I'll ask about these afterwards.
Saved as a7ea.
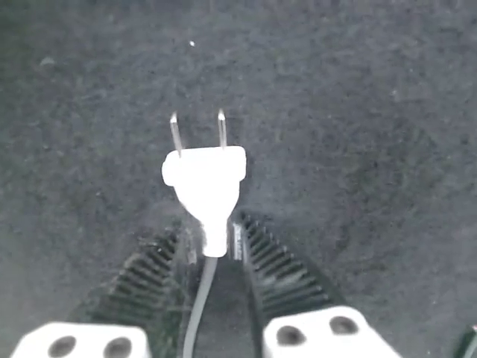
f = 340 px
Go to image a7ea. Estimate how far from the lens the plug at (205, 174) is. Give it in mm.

105 mm.

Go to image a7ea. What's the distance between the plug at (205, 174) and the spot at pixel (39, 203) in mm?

54 mm.

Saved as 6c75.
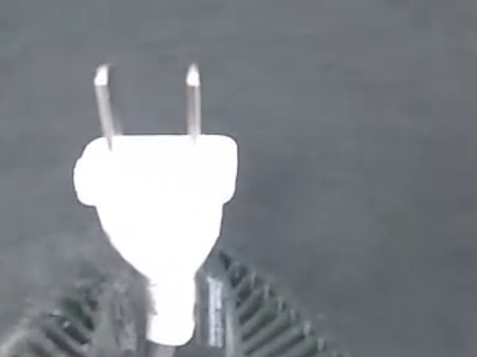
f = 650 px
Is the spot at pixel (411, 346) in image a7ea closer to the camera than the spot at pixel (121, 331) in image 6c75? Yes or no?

No.

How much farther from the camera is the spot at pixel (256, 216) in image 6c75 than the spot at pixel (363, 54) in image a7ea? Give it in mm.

77 mm.

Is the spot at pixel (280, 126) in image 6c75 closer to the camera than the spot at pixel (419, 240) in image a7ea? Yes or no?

No.

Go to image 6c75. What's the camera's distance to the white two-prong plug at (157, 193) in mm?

109 mm.

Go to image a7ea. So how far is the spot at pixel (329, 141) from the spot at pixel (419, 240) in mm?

52 mm.

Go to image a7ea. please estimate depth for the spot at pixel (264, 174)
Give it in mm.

108 mm.

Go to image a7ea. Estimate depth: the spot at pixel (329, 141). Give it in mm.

105 mm.

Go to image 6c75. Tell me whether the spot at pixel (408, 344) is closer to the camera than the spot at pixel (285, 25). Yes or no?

No.

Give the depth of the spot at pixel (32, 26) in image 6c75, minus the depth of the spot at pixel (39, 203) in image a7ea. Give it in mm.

40 mm.

